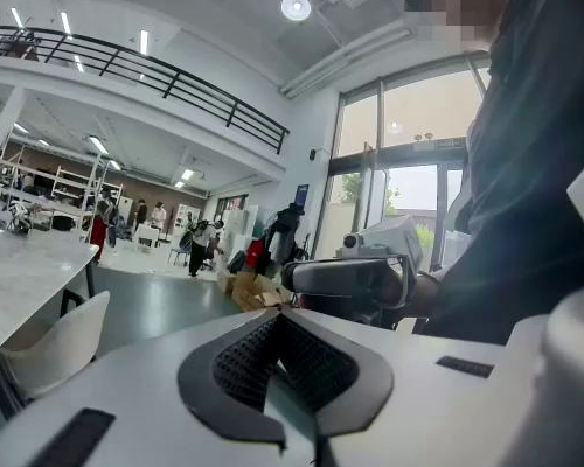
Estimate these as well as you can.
Determine whether the grey floor at [155, 312] or the point at [279, 203] is closer to the camera.
The grey floor at [155, 312] is closest.
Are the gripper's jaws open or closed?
Slightly open
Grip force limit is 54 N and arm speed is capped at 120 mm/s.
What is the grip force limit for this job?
The grip force limit is 54 N.
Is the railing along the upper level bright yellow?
No, it's black.
Measure how far the point at [388, 145] and the grey floor at [155, 312] are from each other.
Somewhere around 3.92 m.
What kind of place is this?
A large indoor workshop or lab
Estimate the camera's range to the point at [388, 145].
That's 2.41 m.
